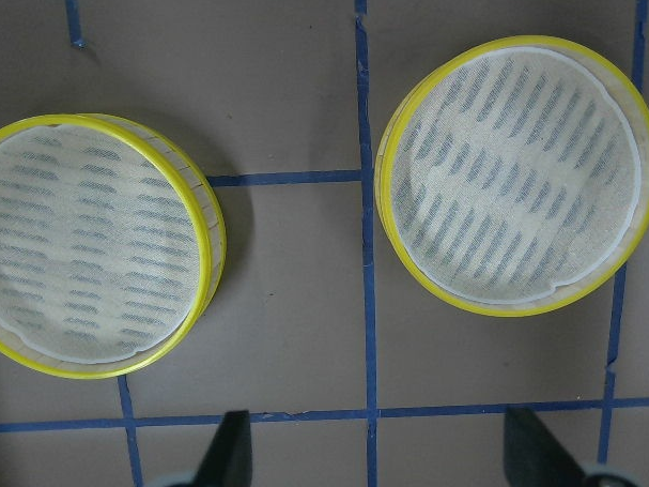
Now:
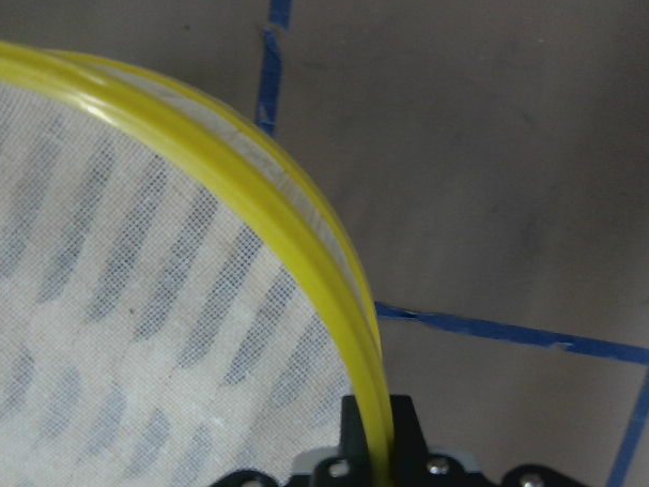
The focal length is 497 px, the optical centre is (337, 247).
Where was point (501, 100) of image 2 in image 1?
[498, 25]
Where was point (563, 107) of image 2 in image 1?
[536, 21]
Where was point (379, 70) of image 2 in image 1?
[423, 25]
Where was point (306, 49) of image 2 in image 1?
[379, 23]
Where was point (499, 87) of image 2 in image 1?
[495, 18]
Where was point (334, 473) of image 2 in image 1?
on the gripper
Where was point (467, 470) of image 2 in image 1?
on the gripper
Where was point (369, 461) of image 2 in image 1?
on the gripper
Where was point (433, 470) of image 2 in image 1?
on the gripper
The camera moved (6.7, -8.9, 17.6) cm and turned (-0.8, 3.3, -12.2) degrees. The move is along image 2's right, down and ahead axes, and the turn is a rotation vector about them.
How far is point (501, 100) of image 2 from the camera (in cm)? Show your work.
In image 1: (498, 25)
Lens distortion: small
Without the rotation = (498, 25) rotated by (0.8, -3.3, 12.2) degrees = (511, 57)
Parallax in y = 57 - 100 = -43 px
Pixels from centre = 57 - 247 = -190 px
Depth = (focal length * move down - pixels from centre * move ahead) / parallax = (497 * (-8.9) - (-190) * 17.6) / (-43) = (-4423.3 - (-3344)) / (-43) = -1079.3 / (-43) = 25.1 cm
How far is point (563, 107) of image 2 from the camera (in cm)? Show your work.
In image 1: (536, 21)
Lens distortion: small
Without the rotation = (536, 21) rotated by (0.8, -3.3, 12.2) degrees = (548, 62)
Parallax in y = 62 - 107 = -45 px
Pixels from centre = 62 - 247 = -185 px
Depth = (focal length * move down - pixels from centre * move ahead) / parallax = (497 * (-8.9) - (-185) * 17.6) / (-45) = (-4423.3 - (-3256)) / (-45) = -1167.3 / (-45) = 25.9 cm
